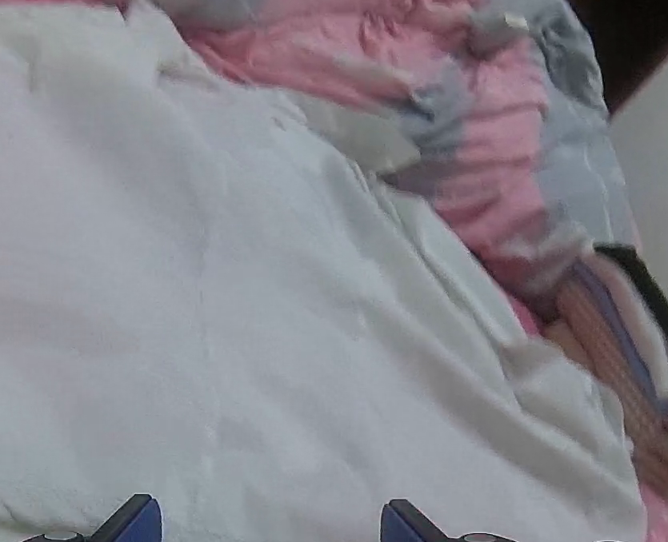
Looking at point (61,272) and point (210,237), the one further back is point (210,237).
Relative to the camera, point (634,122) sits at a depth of 199.1 centimeters.
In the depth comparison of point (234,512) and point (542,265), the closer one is point (234,512).
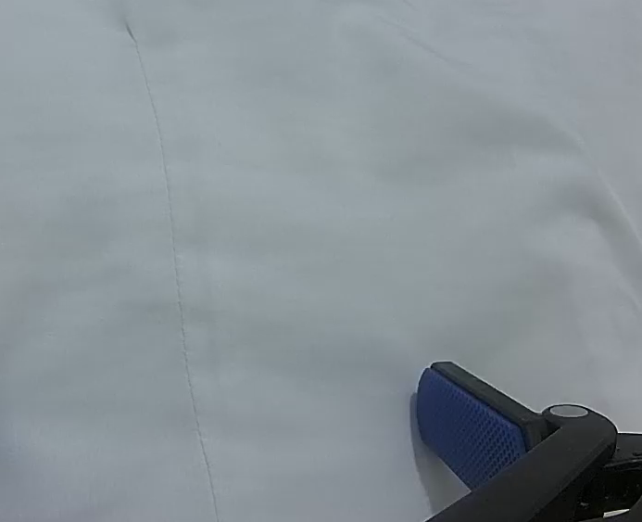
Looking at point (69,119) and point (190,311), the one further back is point (69,119).
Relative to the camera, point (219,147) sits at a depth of 17.8 centimeters.
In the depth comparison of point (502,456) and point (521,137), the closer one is point (502,456).
